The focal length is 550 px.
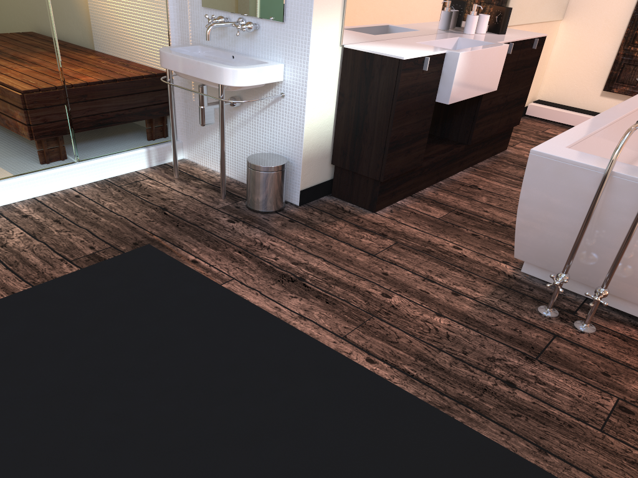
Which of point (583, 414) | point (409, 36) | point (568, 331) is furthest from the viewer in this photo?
point (409, 36)

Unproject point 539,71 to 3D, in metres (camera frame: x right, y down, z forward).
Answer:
(2.06, -1.77, 5.16)

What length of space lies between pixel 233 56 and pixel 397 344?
71.1 inches

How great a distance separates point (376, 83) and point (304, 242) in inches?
34.8

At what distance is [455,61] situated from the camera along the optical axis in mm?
2918

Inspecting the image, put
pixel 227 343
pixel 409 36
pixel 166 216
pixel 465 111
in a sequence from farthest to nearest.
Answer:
pixel 465 111
pixel 409 36
pixel 166 216
pixel 227 343

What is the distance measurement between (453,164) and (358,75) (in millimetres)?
1128

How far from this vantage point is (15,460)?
0.62 meters

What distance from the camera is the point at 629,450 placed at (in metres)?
1.75

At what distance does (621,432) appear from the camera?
1816 millimetres

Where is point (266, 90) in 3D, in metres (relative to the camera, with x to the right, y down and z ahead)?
(-0.28, -0.92, 2.96)

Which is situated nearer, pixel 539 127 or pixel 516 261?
pixel 516 261

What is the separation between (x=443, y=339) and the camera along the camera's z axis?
2168 millimetres

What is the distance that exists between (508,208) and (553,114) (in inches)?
91.7

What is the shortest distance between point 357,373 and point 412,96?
7.68 ft

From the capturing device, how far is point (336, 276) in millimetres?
2510

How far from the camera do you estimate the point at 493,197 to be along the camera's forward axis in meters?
3.47

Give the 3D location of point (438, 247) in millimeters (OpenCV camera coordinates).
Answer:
(615, -70, 2829)

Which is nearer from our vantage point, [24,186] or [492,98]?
[24,186]

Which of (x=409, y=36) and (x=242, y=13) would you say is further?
(x=409, y=36)

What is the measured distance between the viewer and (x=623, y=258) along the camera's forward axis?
2.20 m

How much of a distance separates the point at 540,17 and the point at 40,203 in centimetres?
412

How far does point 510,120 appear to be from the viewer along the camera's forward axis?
4.08 metres
